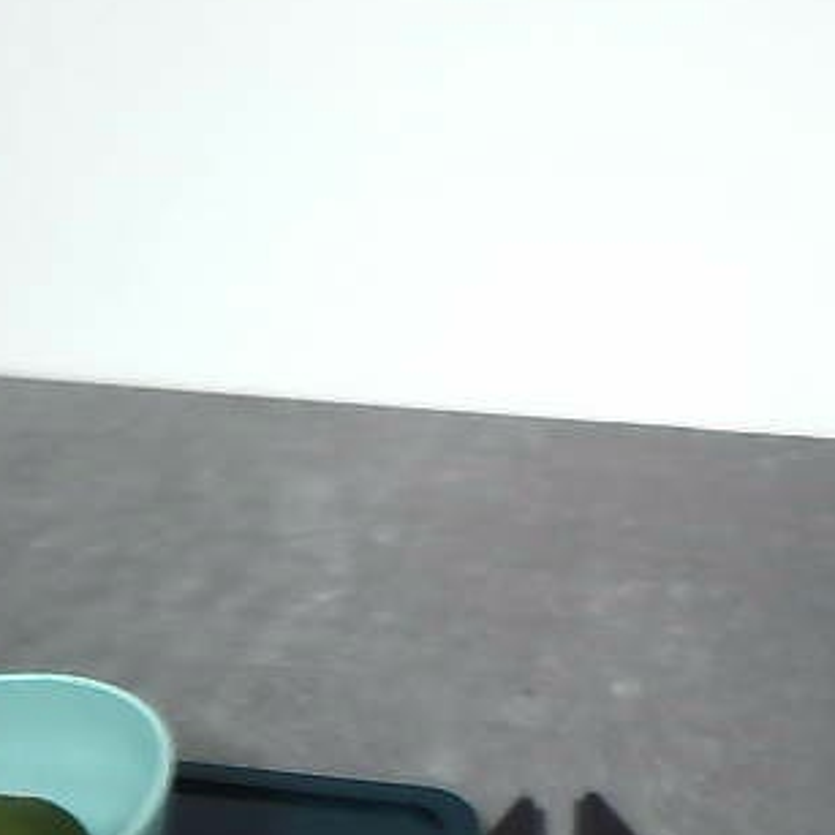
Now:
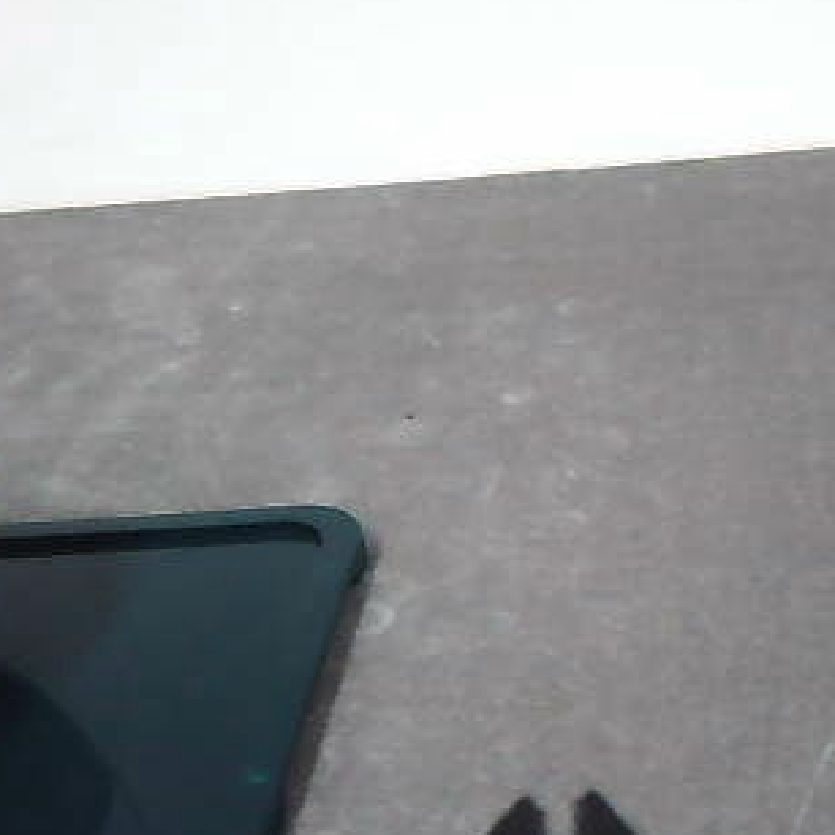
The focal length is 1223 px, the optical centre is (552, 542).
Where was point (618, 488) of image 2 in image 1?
[709, 811]
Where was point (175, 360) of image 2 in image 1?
[326, 590]
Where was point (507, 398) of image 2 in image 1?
[617, 688]
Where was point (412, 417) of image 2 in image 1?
[531, 695]
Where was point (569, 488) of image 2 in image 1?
[665, 802]
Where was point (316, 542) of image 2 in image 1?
[436, 828]
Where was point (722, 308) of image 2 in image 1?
[821, 620]
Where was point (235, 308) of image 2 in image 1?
[383, 539]
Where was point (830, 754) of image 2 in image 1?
out of view
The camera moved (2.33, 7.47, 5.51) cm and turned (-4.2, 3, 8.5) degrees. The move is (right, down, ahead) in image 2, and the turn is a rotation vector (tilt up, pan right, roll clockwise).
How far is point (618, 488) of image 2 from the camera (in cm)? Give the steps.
Same point in image 1: (709, 811)
Lens distortion: small
Corrected for the turn = (709, 811) rotated by (4.2, -3, -8.5) degrees = (674, 696)
Parallax in y = 696 - 488 = 208 px
Pixels from centre = 696 - 542 = 154 px
Depth = (focal length · move down - pixels from centre · move ahead) / parallax = (1223 · 7.47 - 154 · 5.51) / 208 = (9135.81 - 848.54) / 208 = 8287.27 / 208 = 39.8 cm
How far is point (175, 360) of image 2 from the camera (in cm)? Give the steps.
Same point in image 1: (326, 590)
Lens distortion: small
Corrected for the turn = (326, 590) rotated by (4.2, -3, -8.5) degrees = (263, 539)
Parallax in y = 539 - 360 = 179 px
Pixels from centre = 539 - 542 = -3 px
Depth = (focal length · move down - pixels from centre · move ahead) / parallax = (1223 · 7.47 - (-3) · 5.51) / 179 = (9135.81 - (-16.53)) / 179 = 9152.34 / 179 = 51.1 cm
